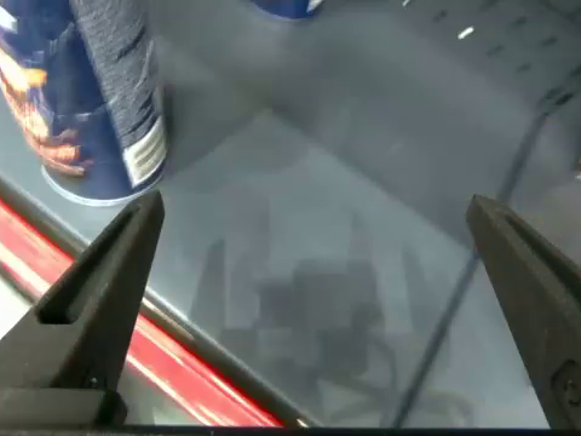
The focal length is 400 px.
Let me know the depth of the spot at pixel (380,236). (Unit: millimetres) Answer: 244 millimetres, roughly.
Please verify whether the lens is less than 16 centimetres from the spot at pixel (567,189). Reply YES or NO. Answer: NO
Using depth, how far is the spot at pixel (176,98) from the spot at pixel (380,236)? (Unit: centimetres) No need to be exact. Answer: They're about 16 centimetres apart.
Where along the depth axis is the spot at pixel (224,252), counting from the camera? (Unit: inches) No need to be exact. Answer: The spot at pixel (224,252) sits about 9 inches away.
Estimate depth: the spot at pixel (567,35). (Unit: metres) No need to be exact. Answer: Its depth is about 0.29 metres.
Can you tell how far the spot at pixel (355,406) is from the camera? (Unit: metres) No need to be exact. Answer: Estimated at 0.20 metres.
